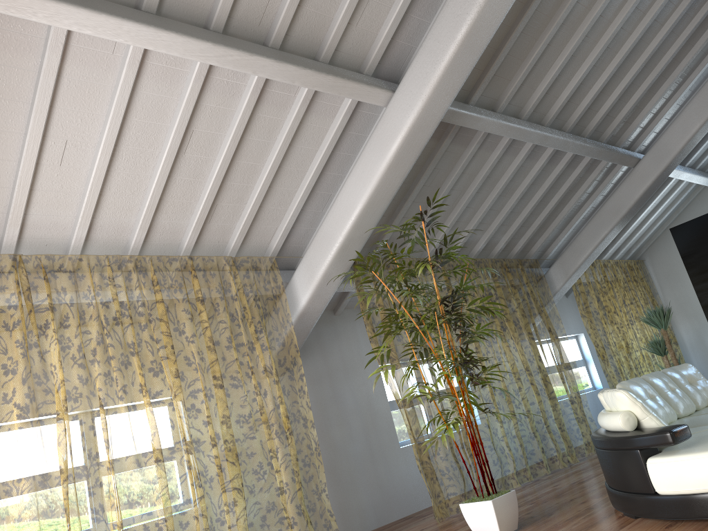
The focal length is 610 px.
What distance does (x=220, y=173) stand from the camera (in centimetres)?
455

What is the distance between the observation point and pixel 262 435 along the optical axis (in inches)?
387

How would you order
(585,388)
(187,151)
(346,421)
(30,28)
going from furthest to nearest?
1. (585,388)
2. (346,421)
3. (187,151)
4. (30,28)

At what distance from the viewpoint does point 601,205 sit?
8523mm

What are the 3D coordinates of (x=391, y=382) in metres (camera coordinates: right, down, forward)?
(0.76, 2.36, 12.36)

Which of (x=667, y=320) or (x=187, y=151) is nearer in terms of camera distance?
(x=187, y=151)

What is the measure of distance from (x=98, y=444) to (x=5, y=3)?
8.88 meters

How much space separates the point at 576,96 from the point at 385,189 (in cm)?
281

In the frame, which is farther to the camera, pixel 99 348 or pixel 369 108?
pixel 99 348

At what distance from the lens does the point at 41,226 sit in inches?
163

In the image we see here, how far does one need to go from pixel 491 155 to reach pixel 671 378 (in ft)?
8.85

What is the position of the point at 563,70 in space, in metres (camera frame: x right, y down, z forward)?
(2.02, -1.89, 5.92)

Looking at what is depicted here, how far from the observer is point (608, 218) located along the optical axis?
7.83 meters

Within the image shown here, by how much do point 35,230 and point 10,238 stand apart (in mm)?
178

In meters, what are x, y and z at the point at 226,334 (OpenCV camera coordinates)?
(-2.18, 1.19, 10.49)

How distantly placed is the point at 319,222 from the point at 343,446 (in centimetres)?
232

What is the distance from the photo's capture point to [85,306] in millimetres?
10878

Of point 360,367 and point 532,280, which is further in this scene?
point 532,280

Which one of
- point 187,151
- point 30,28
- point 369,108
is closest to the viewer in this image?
point 30,28

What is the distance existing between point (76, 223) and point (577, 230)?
6794 millimetres

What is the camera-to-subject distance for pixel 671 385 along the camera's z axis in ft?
17.3

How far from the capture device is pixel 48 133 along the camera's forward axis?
12.2 ft

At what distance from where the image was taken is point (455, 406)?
4.88 meters
